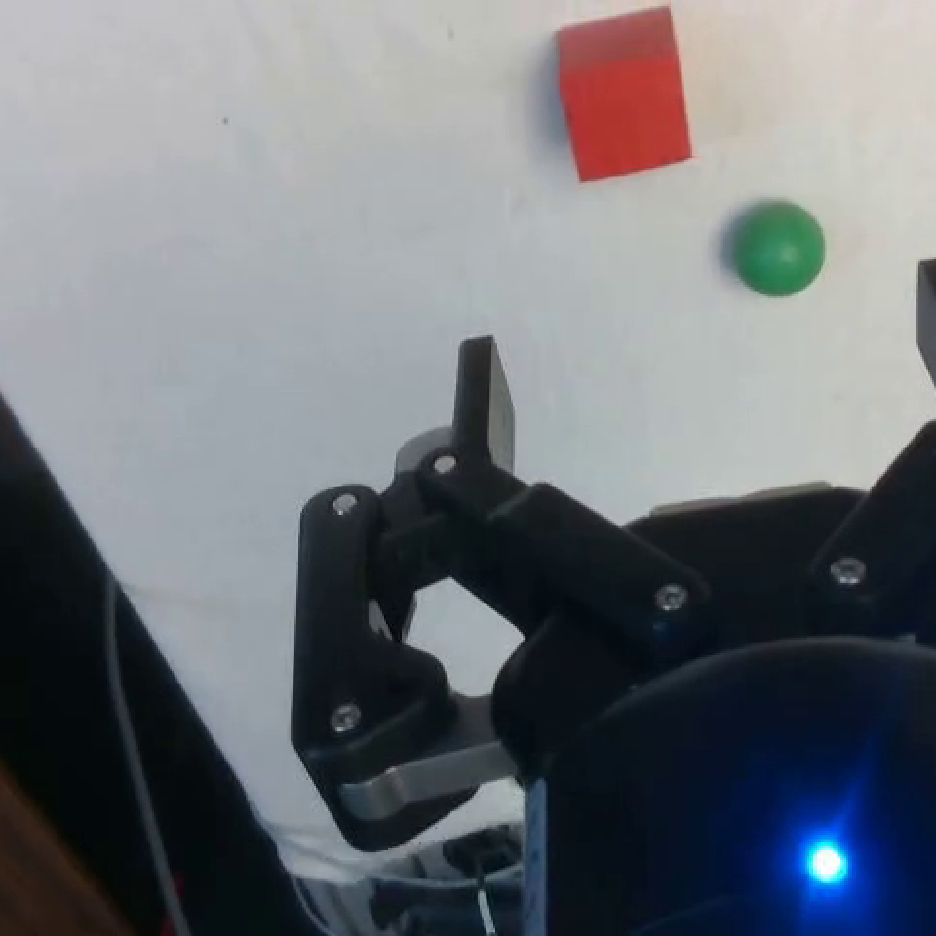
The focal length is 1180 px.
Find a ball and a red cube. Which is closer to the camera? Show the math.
Ball: pixel (780, 250), depth: about 54.9 cm
Red cube: pixel (623, 92), depth: about 48.4 cm
Comparison: 48.4 < 54.9
Answer: red cube
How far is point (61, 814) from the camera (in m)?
1.12
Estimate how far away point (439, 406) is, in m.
0.66
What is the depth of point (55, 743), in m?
1.20
